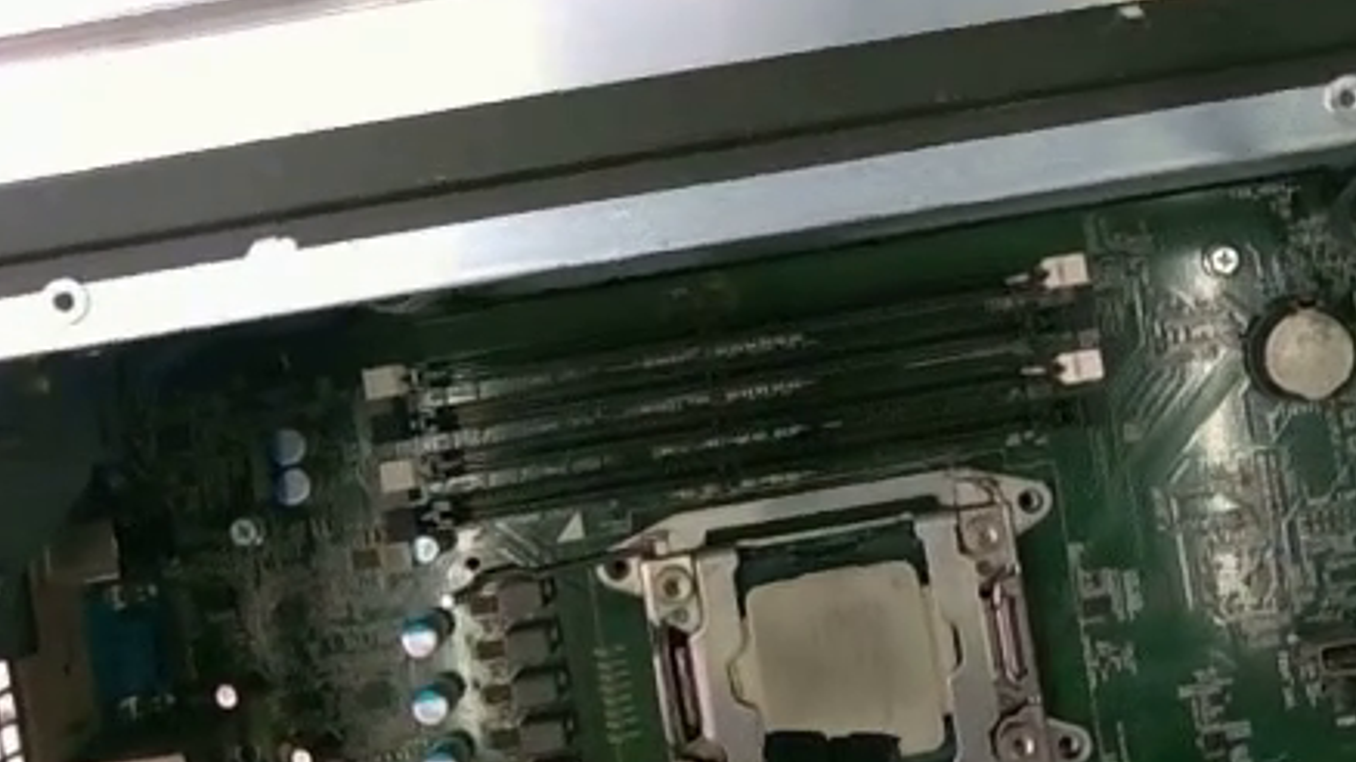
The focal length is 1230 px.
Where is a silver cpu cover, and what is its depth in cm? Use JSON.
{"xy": [849, 608], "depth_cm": 26.8}
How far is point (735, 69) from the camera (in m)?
0.13
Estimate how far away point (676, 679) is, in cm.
27.2
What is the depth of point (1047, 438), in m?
0.28
